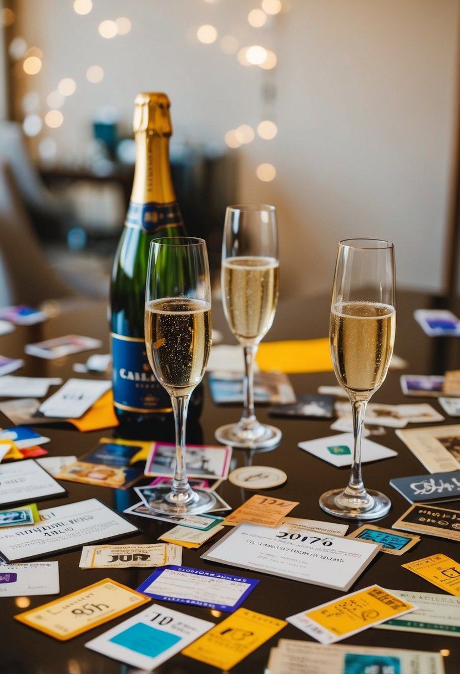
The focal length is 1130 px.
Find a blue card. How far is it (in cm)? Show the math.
Position in the image: (198, 587)
Opposite edges: (139, 586), (251, 591)
Size in the image = √((251 − 139)² + (591 − 586)²) = 112 px
True size ≈ 7.8 cm
Distance = focal length × true size / size in the image = 1130 × 7.8 / 112 = 78.7 cm
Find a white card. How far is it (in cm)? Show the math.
Position in the image: (150, 637)
Opposite edges: (86, 647), (212, 623)
Size in the image = √((212 − 86)² + (647 − 623)²) = 128 px
True size ≈ 8.2 cm
Distance = focal length × true size / size in the image = 1130 × 8.2 / 128 = 72.4 cm
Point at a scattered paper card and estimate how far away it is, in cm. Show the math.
Position in the image: (294, 555)
Opposite edges: (213, 545), (369, 561)
Size in the image = √((369 − 213)² + (561 − 545)²) = 157 px
True size ≈ 11.5 cm
Distance = focal length × true size / size in the image = 1130 × 11.5 / 157 = 82.8 cm
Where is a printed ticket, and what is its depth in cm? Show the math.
Position in the image: (83, 609)
Opposite edges: (19, 621), (143, 595)
Size in the image = √((143 − 19)² + (621 − 595)²) = 127 px
True size ≈ 8.5 cm
Distance = focal length × true size / size in the image = 1130 × 8.5 / 127 = 75.6 cm
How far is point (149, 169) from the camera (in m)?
1.051
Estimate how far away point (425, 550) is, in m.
0.834
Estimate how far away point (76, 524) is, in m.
0.868
